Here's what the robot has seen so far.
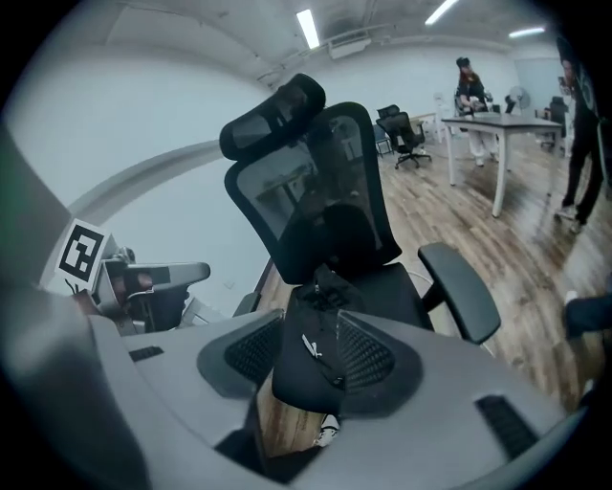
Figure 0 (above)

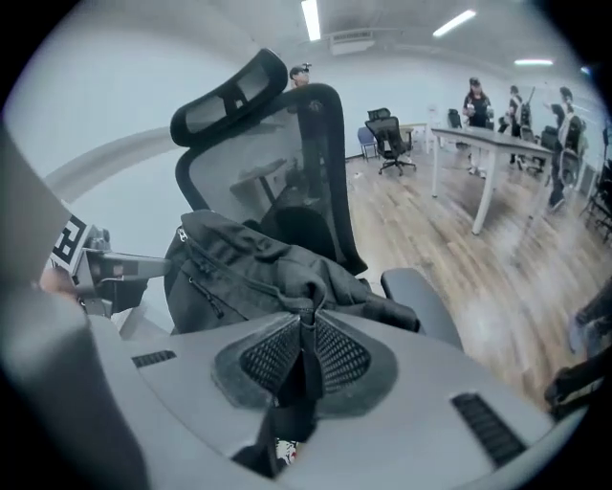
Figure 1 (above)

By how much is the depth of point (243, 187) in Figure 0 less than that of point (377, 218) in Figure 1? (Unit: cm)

90.5cm

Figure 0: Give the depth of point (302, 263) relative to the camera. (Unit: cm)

55.0cm

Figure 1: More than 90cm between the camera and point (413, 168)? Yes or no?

yes

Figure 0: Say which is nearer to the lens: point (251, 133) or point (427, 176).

point (251, 133)

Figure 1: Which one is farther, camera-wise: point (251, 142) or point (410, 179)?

point (410, 179)

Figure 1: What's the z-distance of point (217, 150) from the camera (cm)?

33.0cm

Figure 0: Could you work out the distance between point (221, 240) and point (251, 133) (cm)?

101.1cm

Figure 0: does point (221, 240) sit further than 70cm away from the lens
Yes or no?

yes

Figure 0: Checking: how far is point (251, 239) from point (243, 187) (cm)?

106.9cm

